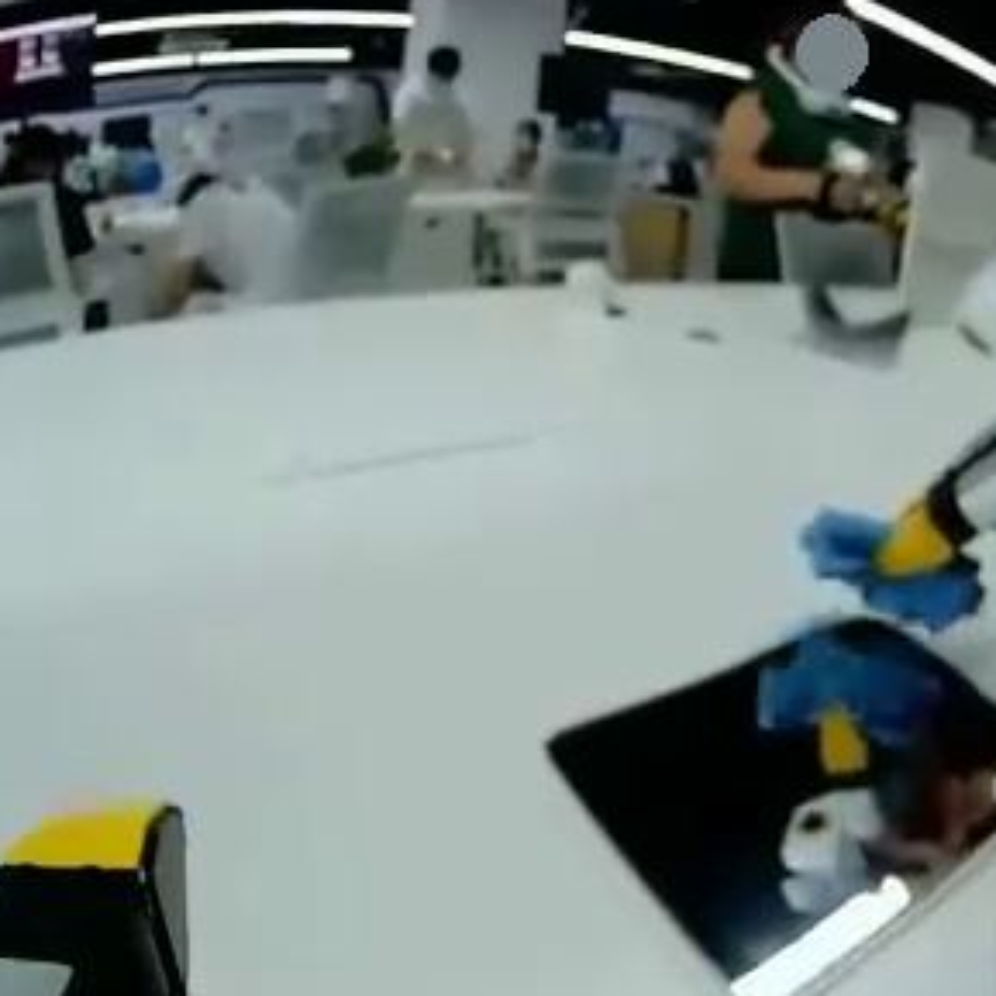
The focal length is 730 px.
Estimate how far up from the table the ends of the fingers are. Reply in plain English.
I'd estimate 14.5 centimeters.

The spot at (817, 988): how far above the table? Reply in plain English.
It's 0.0 centimeters up.

